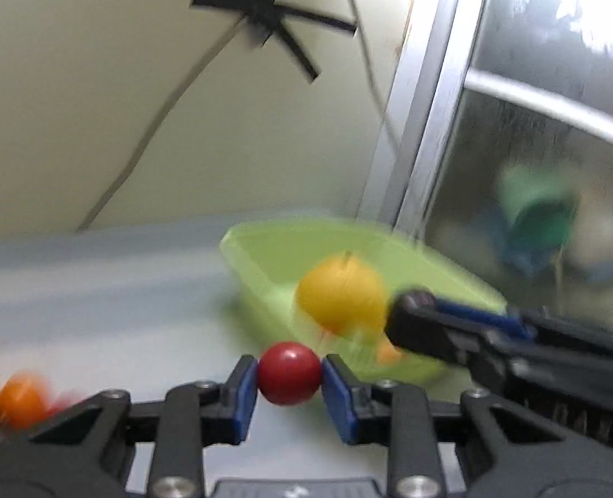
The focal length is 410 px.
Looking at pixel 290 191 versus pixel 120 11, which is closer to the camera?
pixel 120 11

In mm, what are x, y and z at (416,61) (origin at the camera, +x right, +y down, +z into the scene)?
(165, -282, 557)

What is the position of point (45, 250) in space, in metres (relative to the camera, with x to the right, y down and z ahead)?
(-0.247, -0.001, 0.335)

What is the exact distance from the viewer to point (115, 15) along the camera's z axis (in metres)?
0.322

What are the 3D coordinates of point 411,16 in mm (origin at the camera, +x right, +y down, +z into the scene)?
(162, -358, 547)

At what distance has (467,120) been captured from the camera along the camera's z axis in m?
0.565

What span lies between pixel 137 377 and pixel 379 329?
0.523 ft

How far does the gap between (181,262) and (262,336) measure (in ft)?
0.432

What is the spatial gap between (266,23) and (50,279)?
352 mm

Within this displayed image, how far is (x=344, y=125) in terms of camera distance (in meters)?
0.576

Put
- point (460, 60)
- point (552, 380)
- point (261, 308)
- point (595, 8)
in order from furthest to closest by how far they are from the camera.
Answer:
point (460, 60)
point (595, 8)
point (261, 308)
point (552, 380)

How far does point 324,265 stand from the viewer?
0.905ft

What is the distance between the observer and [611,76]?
0.387 m

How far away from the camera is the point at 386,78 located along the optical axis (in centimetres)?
58.3

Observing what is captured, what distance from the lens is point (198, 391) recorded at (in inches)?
4.06

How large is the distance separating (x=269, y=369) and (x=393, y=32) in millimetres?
570

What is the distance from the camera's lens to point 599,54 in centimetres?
39.1

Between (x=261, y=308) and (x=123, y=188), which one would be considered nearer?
(x=261, y=308)

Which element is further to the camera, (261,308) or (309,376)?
(261,308)

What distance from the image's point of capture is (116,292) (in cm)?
30.0

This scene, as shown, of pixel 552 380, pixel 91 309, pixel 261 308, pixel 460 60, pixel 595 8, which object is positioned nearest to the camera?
pixel 552 380

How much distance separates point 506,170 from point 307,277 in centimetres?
40.3
